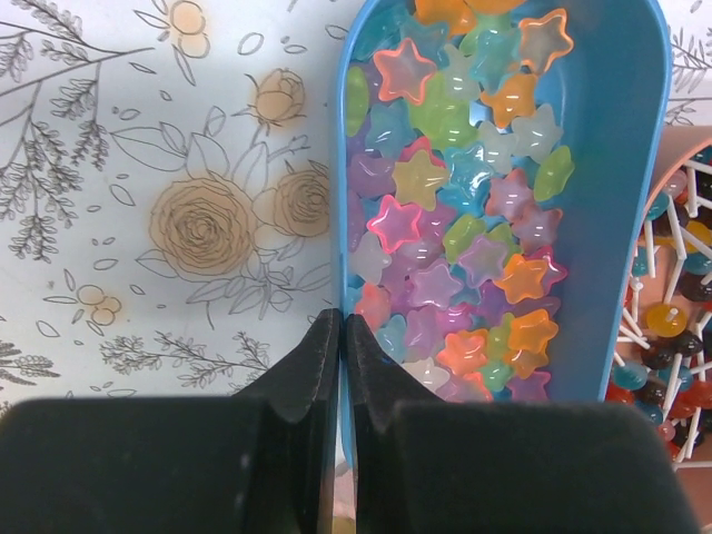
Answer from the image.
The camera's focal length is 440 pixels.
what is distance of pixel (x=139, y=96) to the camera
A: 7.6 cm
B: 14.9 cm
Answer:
B
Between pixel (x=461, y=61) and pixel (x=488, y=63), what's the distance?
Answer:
1.1 cm
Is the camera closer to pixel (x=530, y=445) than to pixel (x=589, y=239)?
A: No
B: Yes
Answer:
B
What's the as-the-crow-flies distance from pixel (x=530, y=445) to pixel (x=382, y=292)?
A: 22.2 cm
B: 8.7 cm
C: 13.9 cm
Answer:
C
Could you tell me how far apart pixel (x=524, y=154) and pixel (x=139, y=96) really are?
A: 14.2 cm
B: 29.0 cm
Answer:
A
